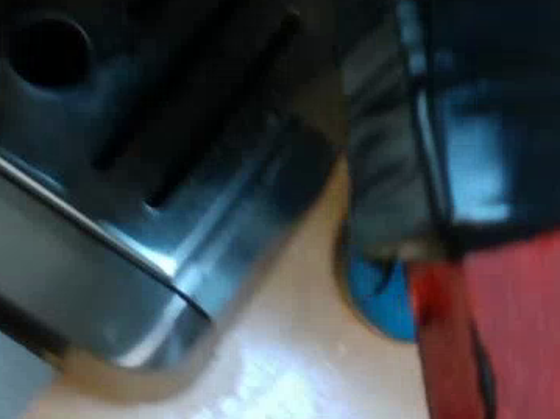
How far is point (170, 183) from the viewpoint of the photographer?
0.233 metres

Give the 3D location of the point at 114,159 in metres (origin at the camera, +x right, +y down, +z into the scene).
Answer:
(-0.039, -0.012, 0.230)

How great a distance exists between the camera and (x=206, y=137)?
0.782 feet

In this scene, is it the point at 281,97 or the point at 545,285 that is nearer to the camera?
the point at 545,285

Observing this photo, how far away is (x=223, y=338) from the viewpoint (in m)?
0.284

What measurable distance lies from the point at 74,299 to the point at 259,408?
0.083 m

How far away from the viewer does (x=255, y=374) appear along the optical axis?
0.933 feet

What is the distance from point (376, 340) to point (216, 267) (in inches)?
3.36

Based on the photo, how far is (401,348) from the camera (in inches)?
11.81

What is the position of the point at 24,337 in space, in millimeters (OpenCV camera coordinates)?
(-60, 30, 226)

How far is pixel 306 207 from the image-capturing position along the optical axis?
0.805 feet

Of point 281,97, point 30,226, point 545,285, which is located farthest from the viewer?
point 281,97

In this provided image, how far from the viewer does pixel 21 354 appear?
218 mm

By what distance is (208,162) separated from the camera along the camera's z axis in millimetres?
236

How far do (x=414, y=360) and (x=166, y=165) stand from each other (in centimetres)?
11.4

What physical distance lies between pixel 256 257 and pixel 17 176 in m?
0.059

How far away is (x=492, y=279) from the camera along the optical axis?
98mm

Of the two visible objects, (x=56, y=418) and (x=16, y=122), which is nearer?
(x=16, y=122)

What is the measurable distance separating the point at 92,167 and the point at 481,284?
5.78 inches

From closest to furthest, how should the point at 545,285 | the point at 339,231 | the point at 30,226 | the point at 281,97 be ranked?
the point at 545,285 < the point at 30,226 < the point at 281,97 < the point at 339,231

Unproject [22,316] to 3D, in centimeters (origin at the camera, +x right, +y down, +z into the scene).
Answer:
(-5.9, 2.5, 22.2)

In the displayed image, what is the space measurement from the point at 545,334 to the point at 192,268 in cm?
14.1

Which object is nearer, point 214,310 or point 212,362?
point 214,310
